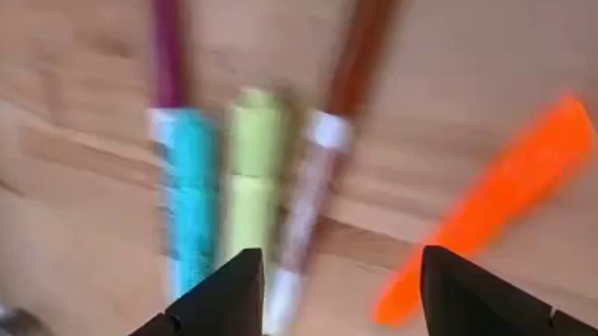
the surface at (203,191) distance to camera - 19 cm
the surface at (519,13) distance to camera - 13 cm
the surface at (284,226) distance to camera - 18 cm
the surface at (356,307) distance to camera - 17 cm
